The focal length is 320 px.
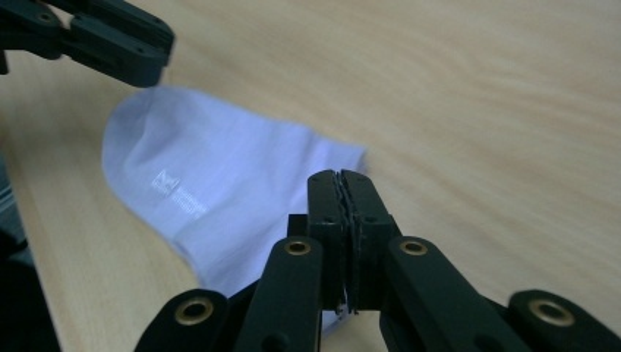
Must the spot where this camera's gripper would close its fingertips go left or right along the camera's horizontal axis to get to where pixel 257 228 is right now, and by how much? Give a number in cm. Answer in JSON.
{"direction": "left", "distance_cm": 3.2}

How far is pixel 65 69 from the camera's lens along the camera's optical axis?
0.871ft

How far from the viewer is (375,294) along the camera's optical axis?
0.076 metres

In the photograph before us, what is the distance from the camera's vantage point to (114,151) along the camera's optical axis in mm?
191

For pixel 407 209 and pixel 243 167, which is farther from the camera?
pixel 243 167

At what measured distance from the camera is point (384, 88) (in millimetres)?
185

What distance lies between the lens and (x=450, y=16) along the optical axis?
20.9 centimetres

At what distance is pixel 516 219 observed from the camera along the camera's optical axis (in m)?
0.131

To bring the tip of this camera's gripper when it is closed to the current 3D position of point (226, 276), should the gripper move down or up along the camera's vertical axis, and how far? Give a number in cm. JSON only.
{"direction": "down", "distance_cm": 3.3}

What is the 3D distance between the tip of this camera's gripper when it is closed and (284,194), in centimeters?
3.8

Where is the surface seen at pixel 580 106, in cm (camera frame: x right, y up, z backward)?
(13.3, 3.4, -15.5)

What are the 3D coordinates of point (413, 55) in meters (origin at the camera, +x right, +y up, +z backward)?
(0.064, 0.074, -0.196)

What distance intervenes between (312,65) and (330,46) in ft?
0.070

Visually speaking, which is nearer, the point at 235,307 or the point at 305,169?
the point at 235,307

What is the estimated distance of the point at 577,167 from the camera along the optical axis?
138 millimetres

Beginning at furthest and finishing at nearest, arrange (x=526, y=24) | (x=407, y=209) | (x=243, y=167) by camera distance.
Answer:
(x=526, y=24), (x=243, y=167), (x=407, y=209)

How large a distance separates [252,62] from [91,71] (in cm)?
14.2

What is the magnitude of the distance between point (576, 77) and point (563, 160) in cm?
5.7

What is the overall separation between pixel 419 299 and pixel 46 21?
0.172 m

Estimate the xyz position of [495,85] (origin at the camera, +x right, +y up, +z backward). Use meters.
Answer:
(0.101, 0.049, -0.171)

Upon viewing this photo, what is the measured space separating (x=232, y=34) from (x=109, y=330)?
21.0cm

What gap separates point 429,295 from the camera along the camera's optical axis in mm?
55

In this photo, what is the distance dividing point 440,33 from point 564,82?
0.076 meters

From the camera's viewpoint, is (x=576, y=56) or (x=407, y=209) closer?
(x=407, y=209)

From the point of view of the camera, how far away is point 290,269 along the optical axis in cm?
6.3

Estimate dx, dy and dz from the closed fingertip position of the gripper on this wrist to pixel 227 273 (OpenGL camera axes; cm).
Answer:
(-4.2, -3.2, -1.4)

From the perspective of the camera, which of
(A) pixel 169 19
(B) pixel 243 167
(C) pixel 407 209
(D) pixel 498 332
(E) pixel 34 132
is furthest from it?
(A) pixel 169 19
